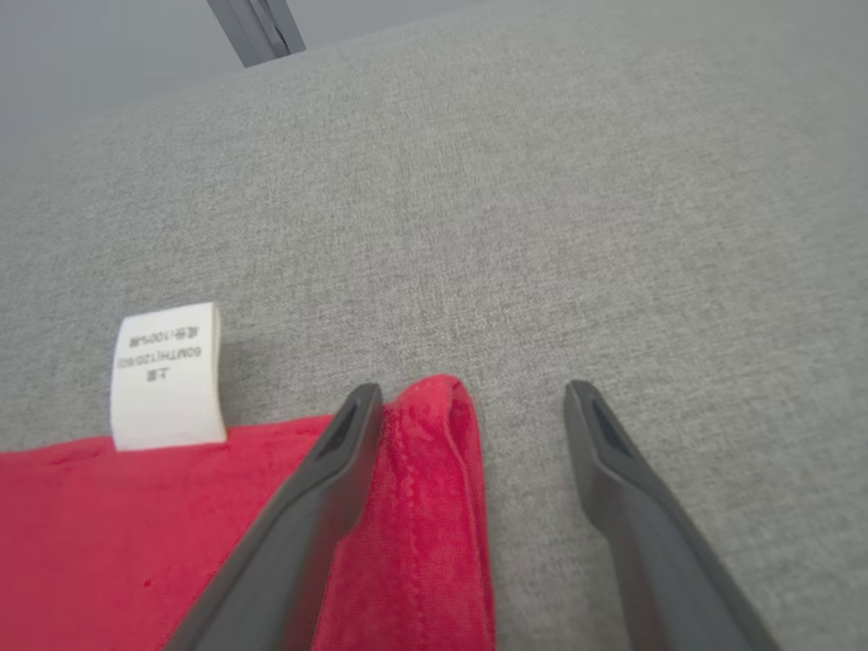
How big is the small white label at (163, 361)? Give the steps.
Actual size ≈ 3.1 cm
Endpoints: (161, 311), (169, 446)
Apparent size = sqrt((169 - 161)^2 + (446 - 311)^2) = 135 px
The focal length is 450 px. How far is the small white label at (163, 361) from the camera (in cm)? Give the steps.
Distance = focal length * actual size / apparent size = 450 * 3.1 / 135 = 10.3 cm
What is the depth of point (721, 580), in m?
0.061
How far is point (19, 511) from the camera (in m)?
0.103
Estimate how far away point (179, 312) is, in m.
0.103
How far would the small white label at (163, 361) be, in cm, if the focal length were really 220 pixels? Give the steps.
Distance = focal length * actual size / apparent size = 220 * 3.1 / 135 = 5.1 cm
